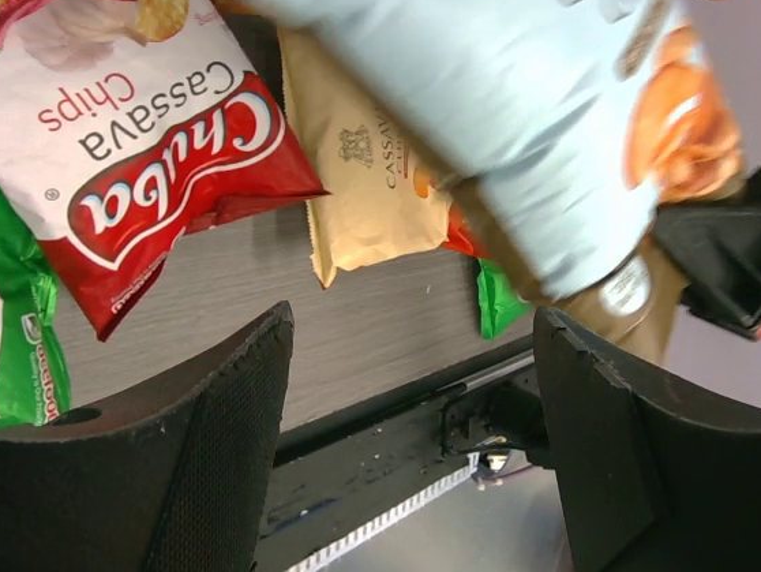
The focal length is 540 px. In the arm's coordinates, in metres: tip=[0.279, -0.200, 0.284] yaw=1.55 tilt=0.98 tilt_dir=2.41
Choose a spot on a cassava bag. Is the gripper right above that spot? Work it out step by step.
Cassava bag: pixel (531, 45)
Where the gripper would land: (156, 228)
Error right in the image ≈ 0.050 m
Error up in the image ≈ 0.076 m
Image right, in the arm's axes = (cos(yaw), sin(yaw)) = (cos(1.55), sin(1.55)) = (0.021, 1.000)
Image up, in the arm's axes = (-sin(yaw), cos(yaw)) = (-1.000, 0.021)
Move = error right × image right + error up × image up = 0.050 × (0.021, 1.000) + 0.076 × (-1.000, 0.021) = (-0.075, 0.052) m
Goal = tip + move = (0.279, -0.200) + (-0.075, 0.052) = (0.204, -0.148) m
Length of the move = √((-0.075)² + 0.052²) = 0.091 m
Lined up (within 0.02 m)? 0.091 ≥ 0.02, so no
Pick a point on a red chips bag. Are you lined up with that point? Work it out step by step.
Red chips bag: pixel (143, 135)
Where the gripper would land: (156, 228)
Error right in the image ≈ -0.010 m
Error up in the image ≈ 0.050 m
Image right, in the arm's axes = (cos(yaw), sin(yaw)) = (cos(1.55), sin(1.55)) = (0.021, 1.000)
Image up, in the arm's axes = (-sin(yaw), cos(yaw)) = (-1.000, 0.021)
Move = error right × image right + error up × image up = -0.010 × (0.021, 1.000) + 0.050 × (-1.000, 0.021) = (-0.050, -0.009) m
Goal = tip + move = (0.279, -0.200) + (-0.050, -0.009) = (0.229, -0.209) m
Length of the move = √((-0.050)² + (-0.009)²) = 0.051 m
Lined up (within 0.02 m)? 0.051 ≥ 0.02, so no
